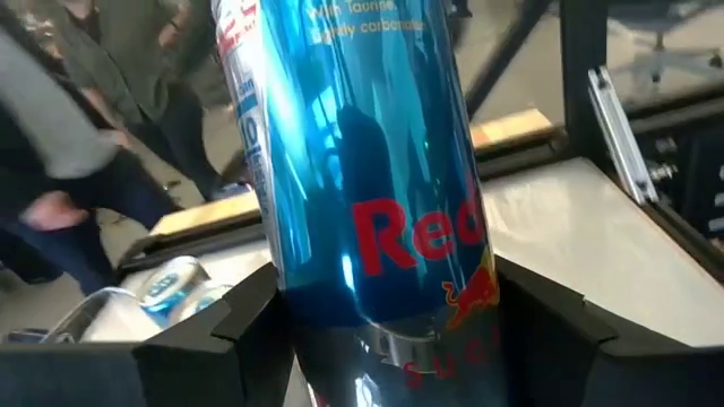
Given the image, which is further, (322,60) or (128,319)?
(128,319)

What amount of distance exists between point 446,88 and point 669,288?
32.8 cm

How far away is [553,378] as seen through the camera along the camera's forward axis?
6.9cm

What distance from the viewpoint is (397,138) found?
7.0cm

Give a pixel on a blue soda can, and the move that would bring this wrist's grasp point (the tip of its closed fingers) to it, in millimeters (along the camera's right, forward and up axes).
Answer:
(362, 204), offset (-11, -40, 20)

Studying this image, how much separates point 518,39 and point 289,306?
45.7 cm

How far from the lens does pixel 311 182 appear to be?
72mm

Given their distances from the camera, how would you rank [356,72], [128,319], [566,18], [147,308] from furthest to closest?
[128,319] > [566,18] > [147,308] > [356,72]

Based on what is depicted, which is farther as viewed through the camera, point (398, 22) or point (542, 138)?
point (542, 138)

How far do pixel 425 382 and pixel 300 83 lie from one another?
0.206 ft

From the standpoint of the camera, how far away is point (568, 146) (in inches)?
19.05

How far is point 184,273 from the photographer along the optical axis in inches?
11.58

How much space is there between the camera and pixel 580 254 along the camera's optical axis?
0.347m

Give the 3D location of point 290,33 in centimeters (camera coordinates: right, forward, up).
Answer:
(-1.4, 7.0, 3.3)

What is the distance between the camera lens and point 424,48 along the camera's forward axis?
73mm

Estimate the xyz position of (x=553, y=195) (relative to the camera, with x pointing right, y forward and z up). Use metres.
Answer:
(0.223, 0.430, 0.014)

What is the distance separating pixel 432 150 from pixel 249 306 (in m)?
0.047

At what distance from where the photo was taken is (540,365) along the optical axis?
0.073 metres
